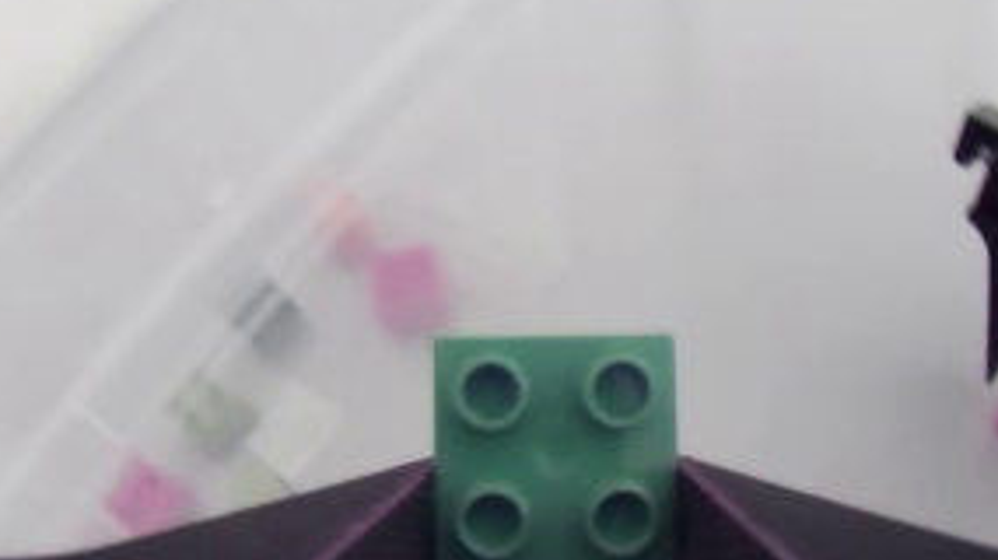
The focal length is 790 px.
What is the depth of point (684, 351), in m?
0.34
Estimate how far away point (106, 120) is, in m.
0.30
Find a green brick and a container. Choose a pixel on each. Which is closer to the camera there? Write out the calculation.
Green brick: at (558, 446), depth ≈ 9.4 cm
Container: at (85, 271), depth ≈ 30.7 cm
Compare the depths: 9.4 < 30.7
Closer: green brick
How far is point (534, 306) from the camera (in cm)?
36.6
